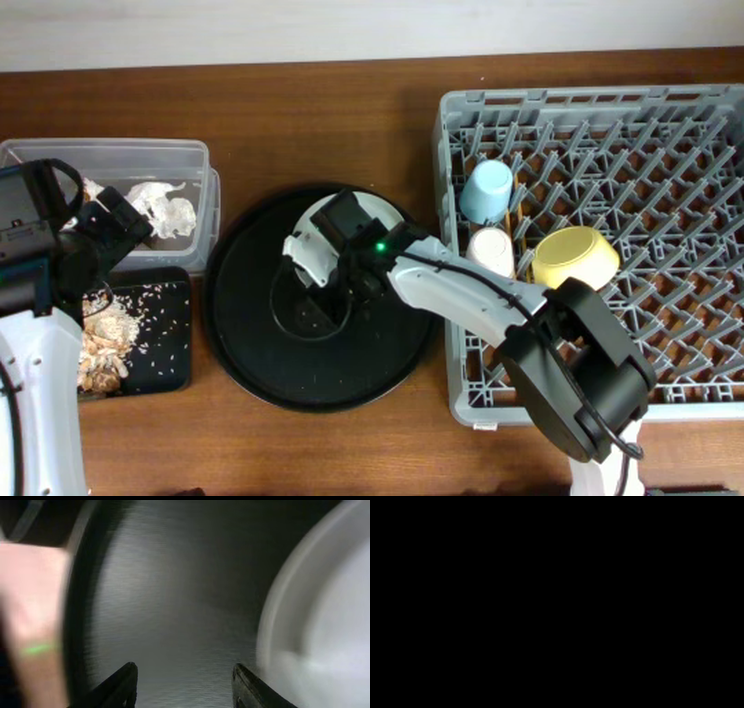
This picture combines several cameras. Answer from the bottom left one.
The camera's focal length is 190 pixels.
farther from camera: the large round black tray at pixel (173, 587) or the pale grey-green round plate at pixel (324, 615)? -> the large round black tray
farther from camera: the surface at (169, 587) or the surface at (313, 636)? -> the surface at (169, 587)
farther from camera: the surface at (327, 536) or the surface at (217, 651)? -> the surface at (217, 651)
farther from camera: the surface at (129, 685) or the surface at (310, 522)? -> the surface at (310, 522)
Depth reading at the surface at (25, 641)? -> roughly 9.2 in
